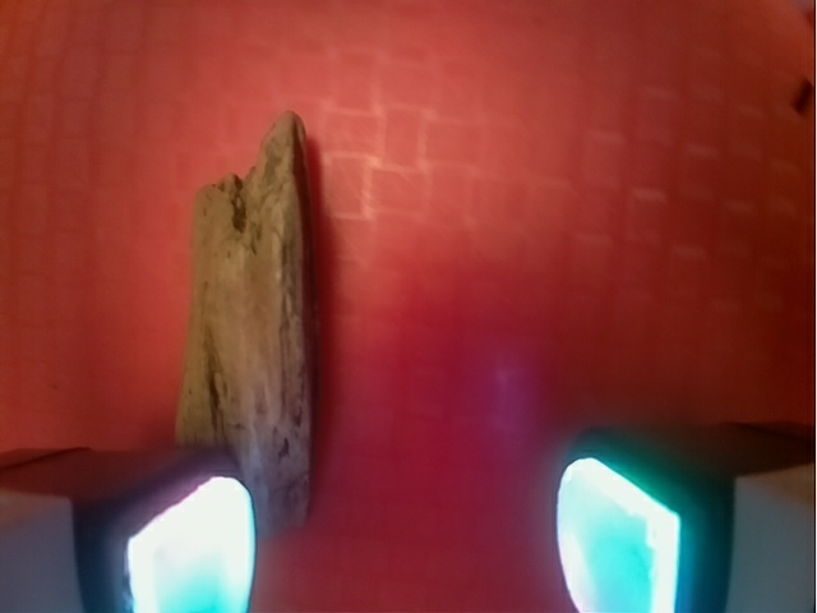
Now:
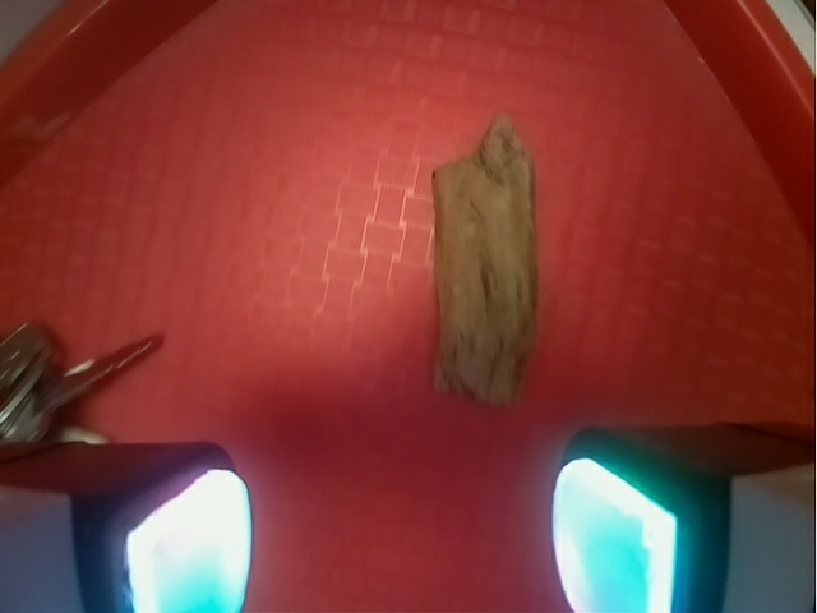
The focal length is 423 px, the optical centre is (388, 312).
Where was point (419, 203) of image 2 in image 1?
moved
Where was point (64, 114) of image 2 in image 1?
out of view
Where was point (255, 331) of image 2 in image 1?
out of view
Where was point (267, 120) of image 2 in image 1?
out of view
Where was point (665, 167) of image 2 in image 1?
out of view
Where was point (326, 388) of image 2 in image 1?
out of view
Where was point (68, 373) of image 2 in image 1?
out of view
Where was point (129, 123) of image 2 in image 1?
out of view
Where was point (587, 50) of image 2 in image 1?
out of view
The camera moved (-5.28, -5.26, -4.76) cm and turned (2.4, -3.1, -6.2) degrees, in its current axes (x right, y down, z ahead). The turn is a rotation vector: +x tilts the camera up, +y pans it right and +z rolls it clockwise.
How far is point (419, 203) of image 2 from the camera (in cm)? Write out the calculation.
Match in image 1: it moved, so can't triangulate
Depth by eye ≈ 10.3 cm
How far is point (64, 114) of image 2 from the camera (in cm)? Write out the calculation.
Match in image 1: out of view, so can't triangulate
Depth by eye ≈ 10.6 cm
